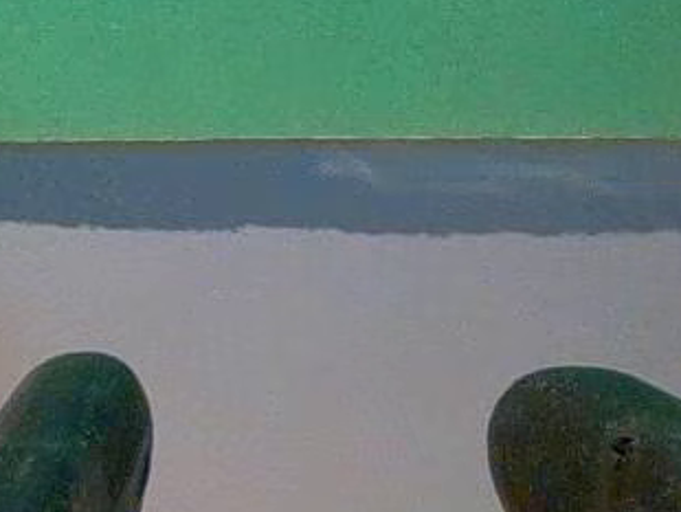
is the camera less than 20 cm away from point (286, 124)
nope
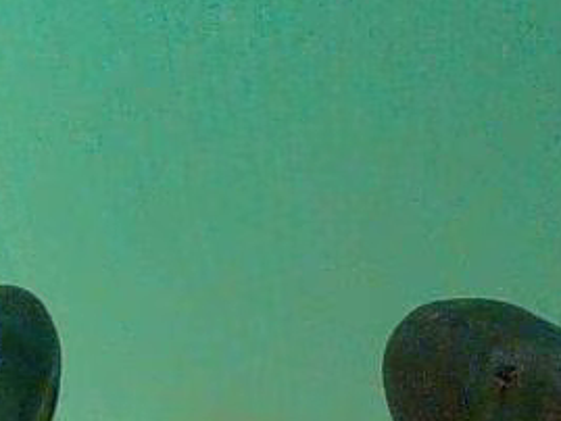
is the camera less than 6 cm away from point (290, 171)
nope
